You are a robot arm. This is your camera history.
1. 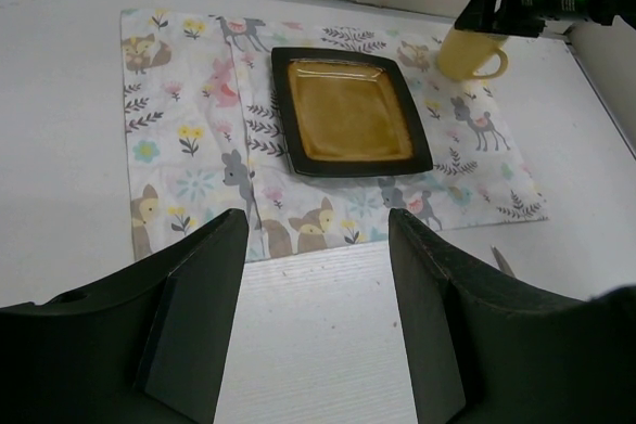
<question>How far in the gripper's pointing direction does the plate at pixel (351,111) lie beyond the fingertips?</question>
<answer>34.2 cm</answer>
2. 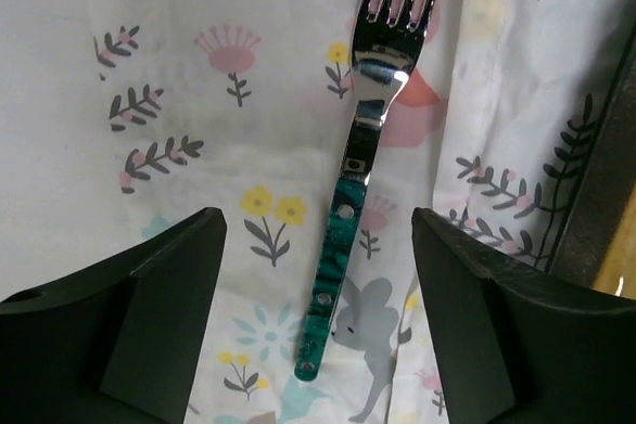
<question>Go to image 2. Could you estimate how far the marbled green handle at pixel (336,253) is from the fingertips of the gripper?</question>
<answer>3.0 cm</answer>
